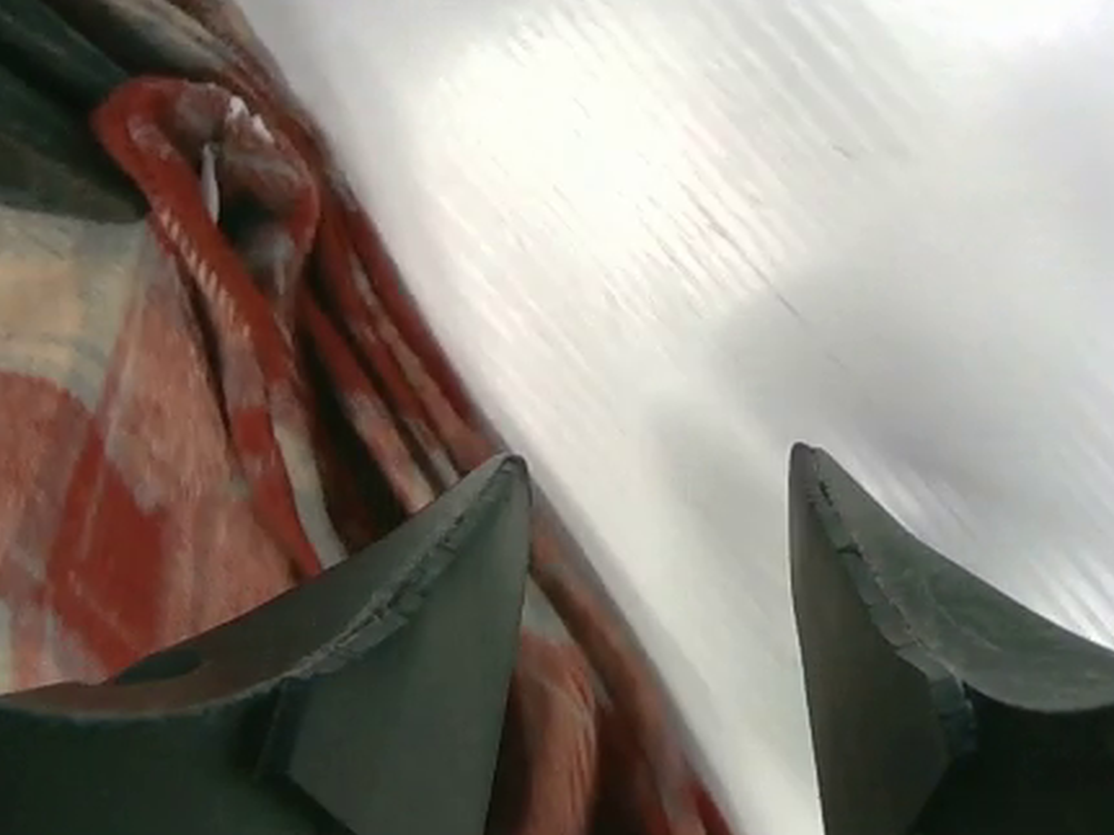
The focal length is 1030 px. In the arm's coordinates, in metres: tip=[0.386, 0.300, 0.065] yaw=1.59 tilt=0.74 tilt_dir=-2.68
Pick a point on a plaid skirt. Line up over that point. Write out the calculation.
Plaid skirt: at (14, 389)
Spot straight below the gripper: (733, 413)
Offset right in the picture ≈ -0.125 m
Offset up in the picture ≈ 0.004 m
Picture right, in the arm's axes = (cos(yaw), sin(yaw)) = (cos(1.59), sin(1.59)) = (-0.019, 1.000)
Picture up, in the arm's axes = (-sin(yaw), cos(yaw)) = (-1.000, -0.019)
Move = offset right * picture right + offset up * picture up = -0.125 * (-0.019, 1.000) + 0.004 * (-1.000, -0.019) = (-0.002, -0.125) m
New position = tip + move = (0.386, 0.300) + (-0.002, -0.125) = (0.384, 0.175) m
Distance to move = sqrt((-0.002)^2 + (-0.125)^2) = 0.125 m
Already lined up (within 0.02 m)? 0.125 >= 0.02, so no
